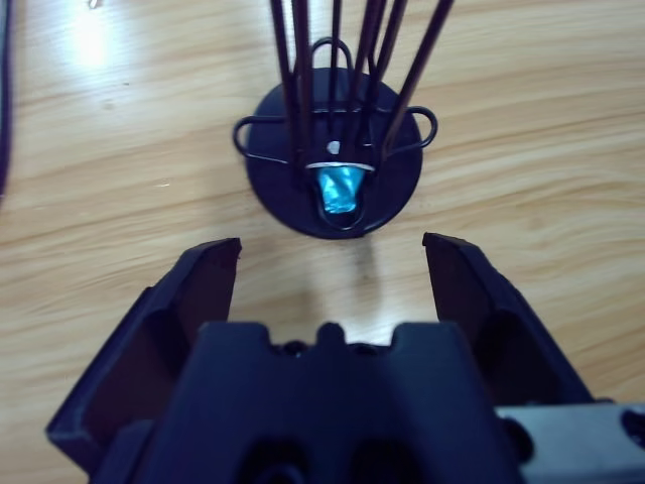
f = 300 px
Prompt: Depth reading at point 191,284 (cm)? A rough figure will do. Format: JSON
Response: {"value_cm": 8}

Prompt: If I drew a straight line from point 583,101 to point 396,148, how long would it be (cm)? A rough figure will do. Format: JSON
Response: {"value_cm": 14}

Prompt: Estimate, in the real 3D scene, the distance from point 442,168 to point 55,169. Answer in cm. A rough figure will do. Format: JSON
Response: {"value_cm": 24}

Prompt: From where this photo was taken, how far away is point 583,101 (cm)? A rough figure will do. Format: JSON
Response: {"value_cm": 21}

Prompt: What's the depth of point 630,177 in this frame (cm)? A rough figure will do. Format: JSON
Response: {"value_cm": 20}

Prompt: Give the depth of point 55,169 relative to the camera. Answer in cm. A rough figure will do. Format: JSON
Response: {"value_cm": 18}

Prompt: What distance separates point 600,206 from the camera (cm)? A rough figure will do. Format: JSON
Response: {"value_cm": 20}

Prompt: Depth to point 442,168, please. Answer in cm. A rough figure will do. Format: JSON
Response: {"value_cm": 19}

